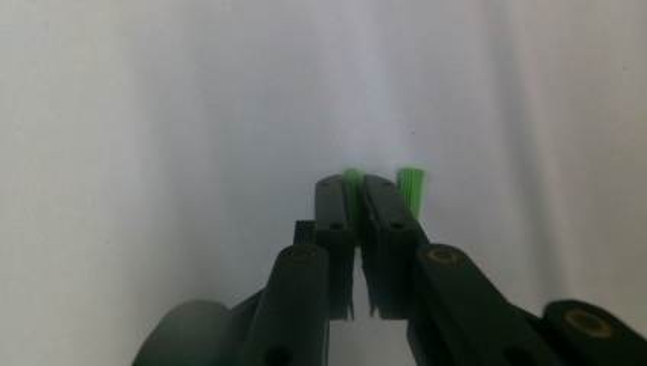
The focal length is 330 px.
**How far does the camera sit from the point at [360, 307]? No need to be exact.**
Maybe 11 cm.

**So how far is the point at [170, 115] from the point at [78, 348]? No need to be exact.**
I get 9 cm.

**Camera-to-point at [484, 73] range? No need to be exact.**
About 11 cm.

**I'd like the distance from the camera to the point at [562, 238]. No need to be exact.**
The camera is 11 cm from the point at [562, 238].

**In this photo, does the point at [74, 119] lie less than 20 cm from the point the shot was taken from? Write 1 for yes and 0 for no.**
1

